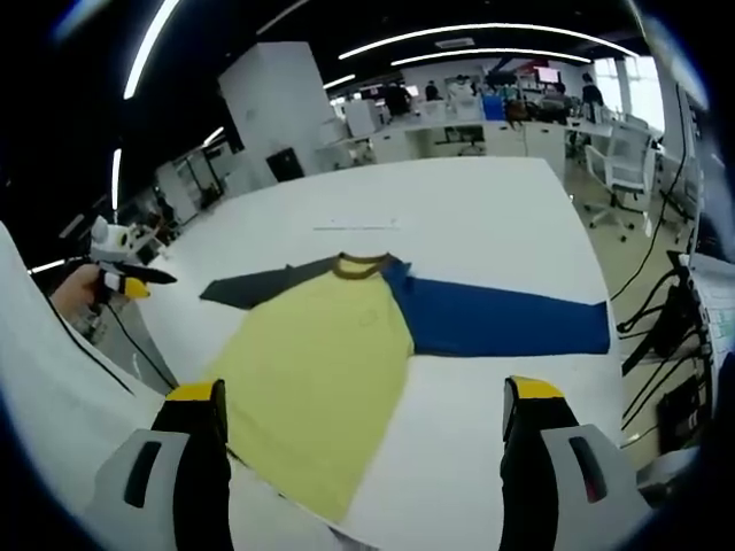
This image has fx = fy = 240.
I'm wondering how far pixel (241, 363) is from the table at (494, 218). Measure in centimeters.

60.5 cm.

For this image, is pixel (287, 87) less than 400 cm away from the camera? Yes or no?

Yes.

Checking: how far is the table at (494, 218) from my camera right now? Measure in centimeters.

49.3 cm.

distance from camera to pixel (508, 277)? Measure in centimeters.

35.6 cm.

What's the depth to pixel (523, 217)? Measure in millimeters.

466 mm.

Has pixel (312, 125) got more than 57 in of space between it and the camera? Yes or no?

Yes.

